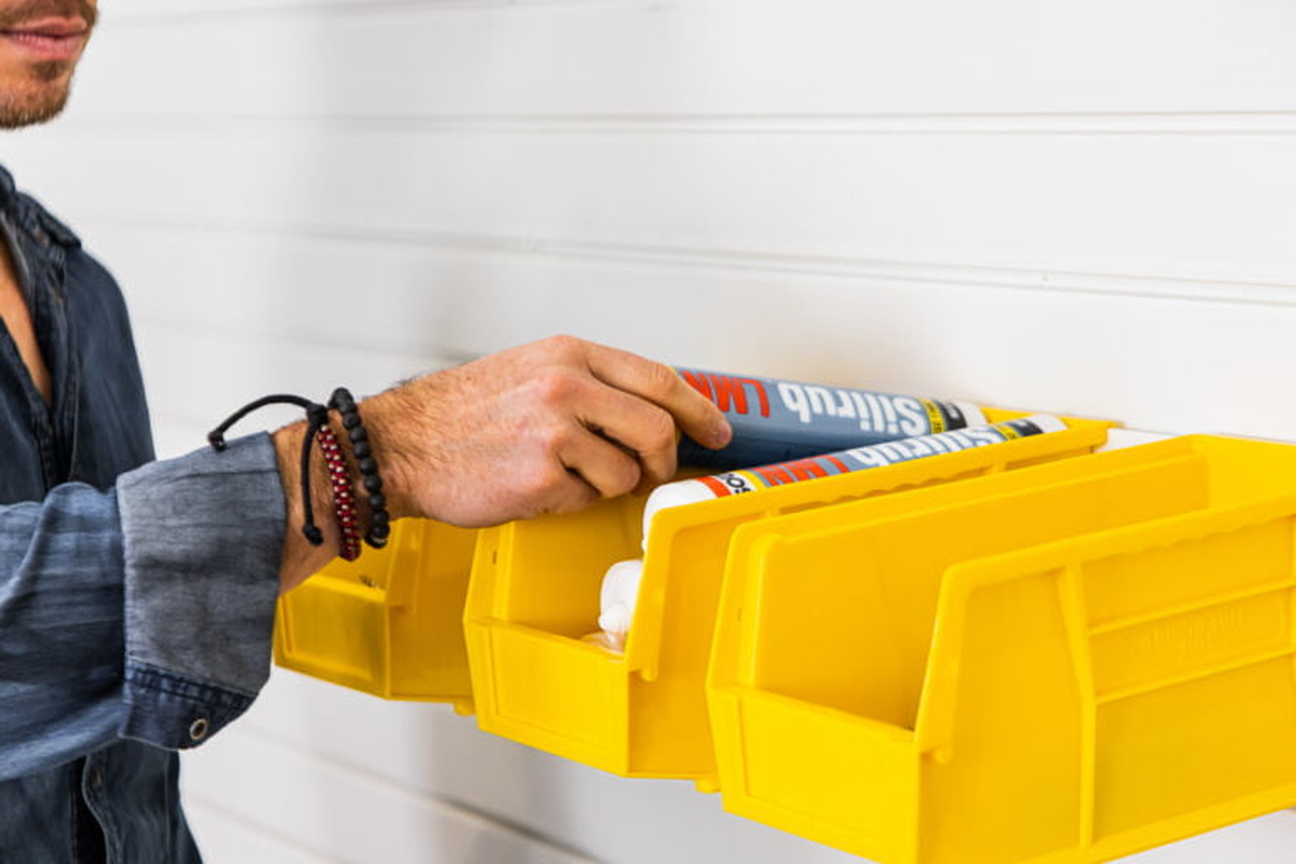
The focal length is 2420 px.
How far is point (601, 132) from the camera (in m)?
1.266
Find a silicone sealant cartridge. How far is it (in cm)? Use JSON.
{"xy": [783, 475], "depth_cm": 93.4}
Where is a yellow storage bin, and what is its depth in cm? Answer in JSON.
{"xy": [667, 620], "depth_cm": 90.4}
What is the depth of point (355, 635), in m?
1.078
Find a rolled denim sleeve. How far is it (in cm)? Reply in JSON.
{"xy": [198, 588], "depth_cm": 95.1}
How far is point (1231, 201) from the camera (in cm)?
100.7
